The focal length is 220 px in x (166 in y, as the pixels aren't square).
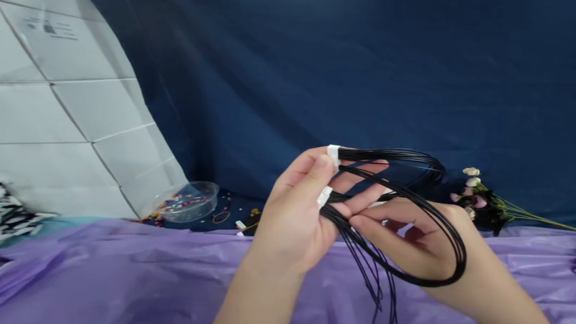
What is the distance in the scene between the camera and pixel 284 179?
19.4cm

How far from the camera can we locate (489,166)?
1.434 feet

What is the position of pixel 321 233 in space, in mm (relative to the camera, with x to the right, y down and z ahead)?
(28, 77, 186)

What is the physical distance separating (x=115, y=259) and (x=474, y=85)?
31.01 inches

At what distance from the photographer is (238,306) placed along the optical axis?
202mm

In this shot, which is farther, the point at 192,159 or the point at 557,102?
the point at 192,159

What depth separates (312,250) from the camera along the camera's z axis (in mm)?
179

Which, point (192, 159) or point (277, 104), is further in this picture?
point (192, 159)

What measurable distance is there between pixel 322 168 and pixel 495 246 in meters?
0.467

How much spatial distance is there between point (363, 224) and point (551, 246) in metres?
0.500

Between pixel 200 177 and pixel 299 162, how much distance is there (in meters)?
0.524

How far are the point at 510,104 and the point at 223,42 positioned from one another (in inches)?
23.32

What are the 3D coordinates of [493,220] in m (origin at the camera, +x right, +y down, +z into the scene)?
(0.448, 0.174, 0.424)

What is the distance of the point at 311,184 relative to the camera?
168 millimetres

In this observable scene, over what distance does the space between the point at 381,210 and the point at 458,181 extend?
454mm

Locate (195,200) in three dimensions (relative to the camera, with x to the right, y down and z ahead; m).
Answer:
(-0.232, 0.132, 0.663)

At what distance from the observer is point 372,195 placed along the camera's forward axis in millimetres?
192

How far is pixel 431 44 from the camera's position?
1.091ft

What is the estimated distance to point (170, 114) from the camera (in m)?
0.574

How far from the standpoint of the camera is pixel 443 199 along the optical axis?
0.521m
